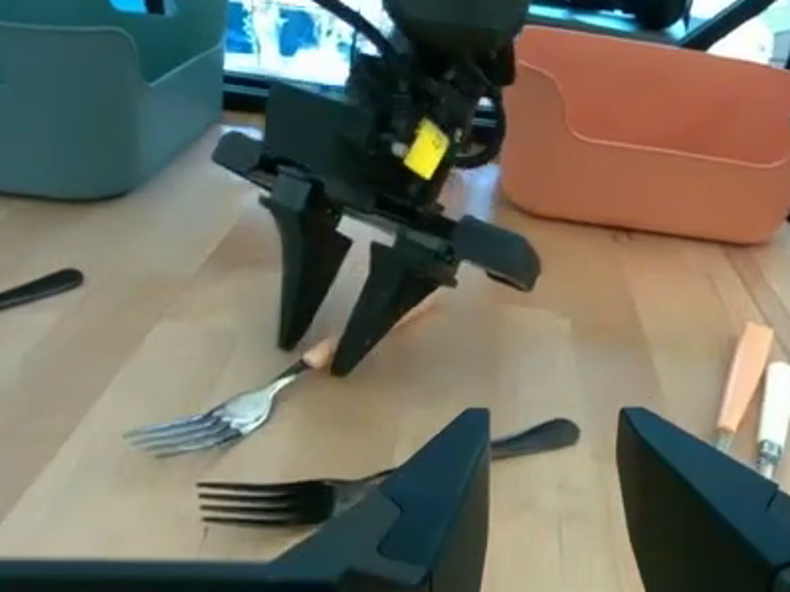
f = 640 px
Prompt: Between saying the cream-handled fork near [198, 432] is on the photo's right and saying it is on the photo's left, which is the mistake, the second or the first?
Response: the first

Prompt: If I rotate the picture 270 degrees clockwise, is the gripper below or above the dark fork near [292, 503]?
Response: above

